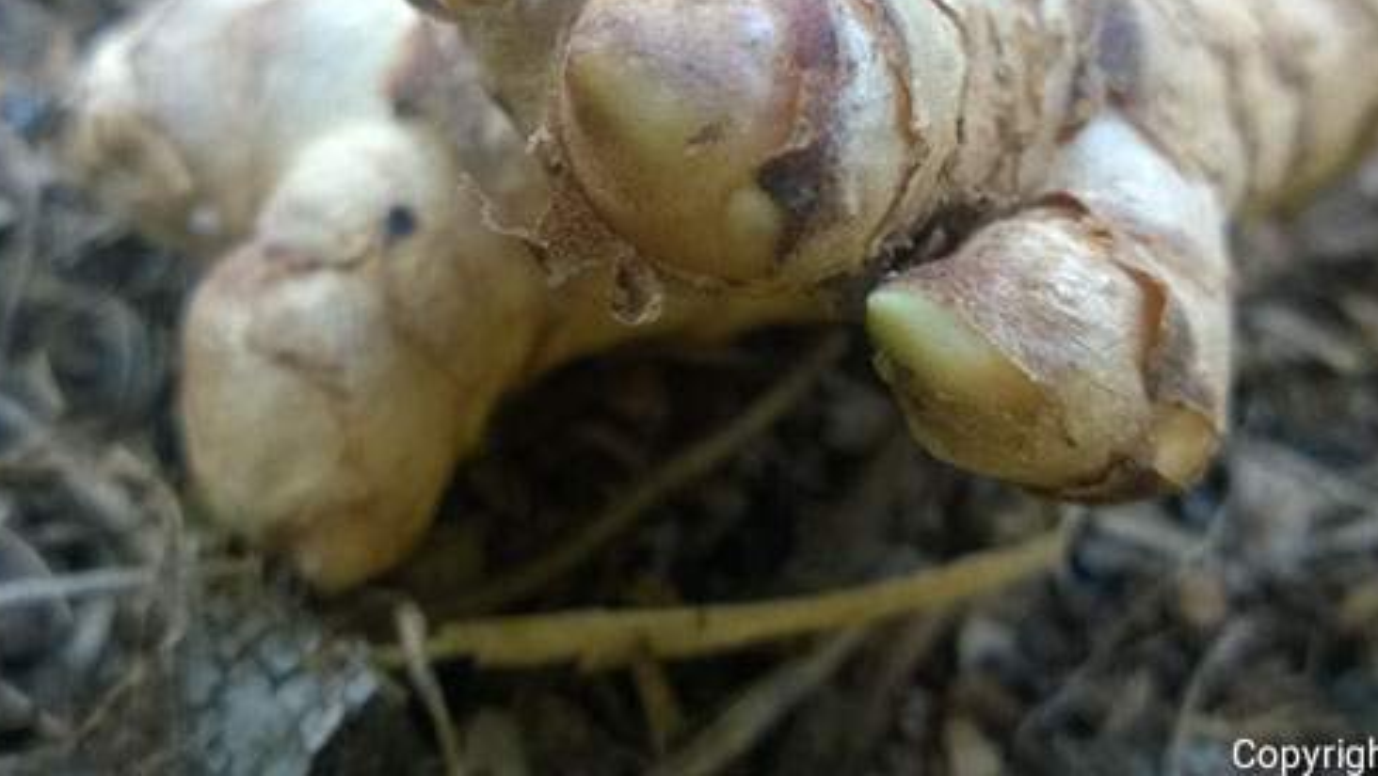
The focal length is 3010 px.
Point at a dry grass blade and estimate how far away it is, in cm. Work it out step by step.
Position in the image: (738, 619)
Edge pixels: (433, 658), (1065, 551)
Span in the image = √((1065 − 433)² + (658 − 551)²) = 641 px
Real span ≈ 4.1 cm
Distance = focal length × real span ÷ span in the image = 3010 × 4.1 ÷ 641 = 19.3 cm
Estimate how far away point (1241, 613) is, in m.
0.209
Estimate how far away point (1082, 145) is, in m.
0.179
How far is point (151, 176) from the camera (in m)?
0.204
